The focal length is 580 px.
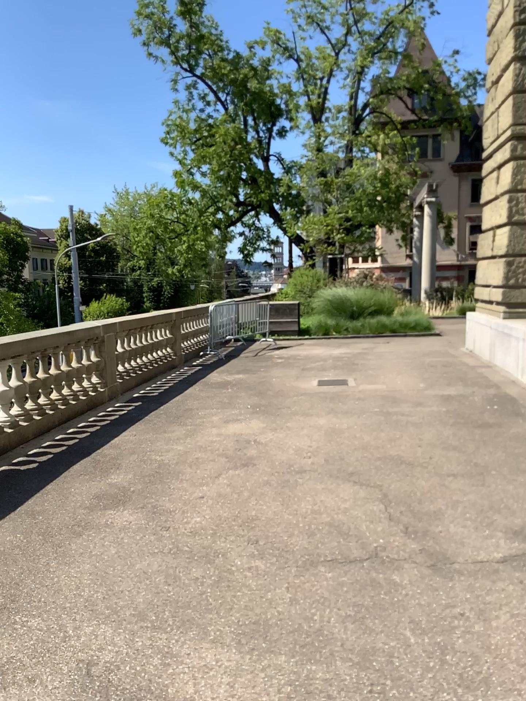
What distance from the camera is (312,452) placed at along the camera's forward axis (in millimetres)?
4992

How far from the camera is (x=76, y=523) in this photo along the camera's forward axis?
387cm

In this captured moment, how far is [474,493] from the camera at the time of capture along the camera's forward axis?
13.2 ft

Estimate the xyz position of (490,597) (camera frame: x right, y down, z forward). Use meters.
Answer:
(1.07, 1.19, 2.72)

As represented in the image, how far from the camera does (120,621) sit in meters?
2.69

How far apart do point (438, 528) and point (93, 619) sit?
201 cm

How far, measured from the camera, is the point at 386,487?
13.7 ft

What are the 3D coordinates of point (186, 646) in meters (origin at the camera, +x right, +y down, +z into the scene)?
(-0.32, 1.29, 2.47)

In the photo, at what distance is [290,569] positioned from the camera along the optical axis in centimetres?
309

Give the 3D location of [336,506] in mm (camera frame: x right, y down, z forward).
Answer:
(501, 1093, 3881)

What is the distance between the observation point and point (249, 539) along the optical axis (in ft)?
11.4

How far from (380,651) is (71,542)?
6.72ft

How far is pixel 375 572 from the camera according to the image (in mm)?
3021

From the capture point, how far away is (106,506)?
4133mm

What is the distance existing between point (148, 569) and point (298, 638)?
1.04 m
